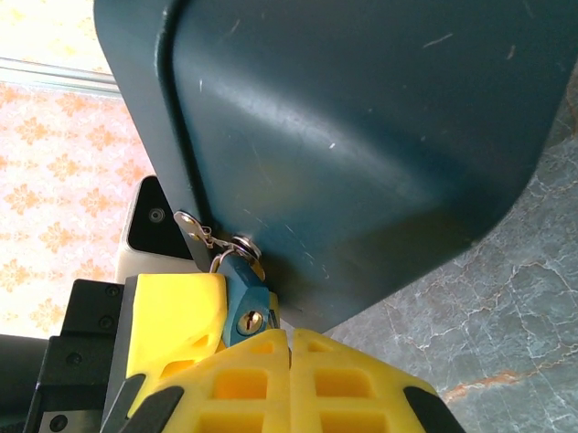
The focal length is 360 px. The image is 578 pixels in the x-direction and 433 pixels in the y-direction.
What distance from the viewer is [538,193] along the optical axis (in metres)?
0.154

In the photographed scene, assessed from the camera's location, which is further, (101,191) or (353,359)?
(101,191)

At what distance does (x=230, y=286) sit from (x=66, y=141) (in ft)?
2.522

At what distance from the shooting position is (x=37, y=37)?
0.645m

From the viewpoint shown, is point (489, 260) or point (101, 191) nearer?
point (489, 260)

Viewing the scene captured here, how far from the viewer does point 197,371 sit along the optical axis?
0.070 meters

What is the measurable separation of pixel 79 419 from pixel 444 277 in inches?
7.45

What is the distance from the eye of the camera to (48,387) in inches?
5.68

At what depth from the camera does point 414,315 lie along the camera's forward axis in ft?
0.744

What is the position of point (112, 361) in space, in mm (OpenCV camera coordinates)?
(-66, 55, 135)

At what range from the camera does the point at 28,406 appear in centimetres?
18.5

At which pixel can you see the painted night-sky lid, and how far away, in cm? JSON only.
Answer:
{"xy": [362, 132], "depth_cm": 4.9}

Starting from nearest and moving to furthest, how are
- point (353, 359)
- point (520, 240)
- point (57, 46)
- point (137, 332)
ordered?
1. point (353, 359)
2. point (137, 332)
3. point (520, 240)
4. point (57, 46)

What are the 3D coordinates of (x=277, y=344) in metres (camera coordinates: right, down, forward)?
(-0.003, 0.029, 0.082)

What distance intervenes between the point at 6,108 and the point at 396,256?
0.881 m

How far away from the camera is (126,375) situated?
11.0 cm

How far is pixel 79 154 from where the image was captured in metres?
0.725

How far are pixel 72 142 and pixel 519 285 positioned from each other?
2.645 feet
